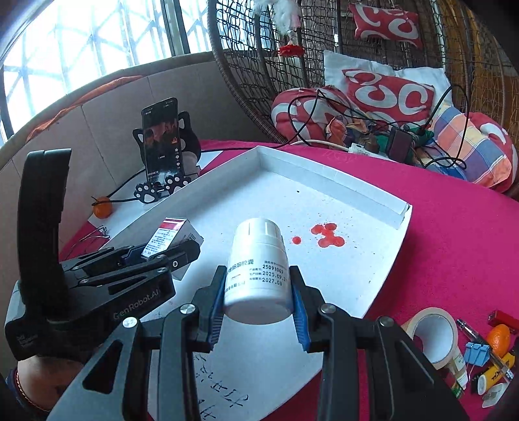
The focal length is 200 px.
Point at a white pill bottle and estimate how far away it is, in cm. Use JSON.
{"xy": [258, 290], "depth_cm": 8.5}
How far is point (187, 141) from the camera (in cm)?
32.6
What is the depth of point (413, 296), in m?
0.139
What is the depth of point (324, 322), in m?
0.070
